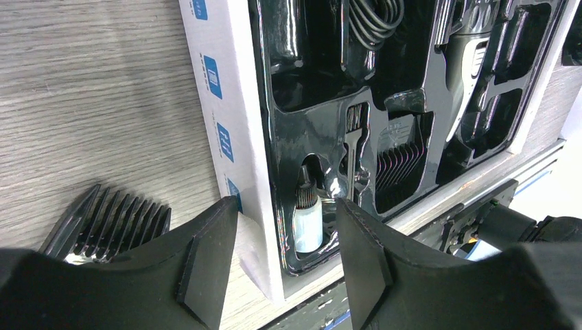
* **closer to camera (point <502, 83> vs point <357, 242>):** point <357, 242>
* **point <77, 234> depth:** 13 cm
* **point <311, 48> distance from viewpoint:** 15 cm
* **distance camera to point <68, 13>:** 11 cm
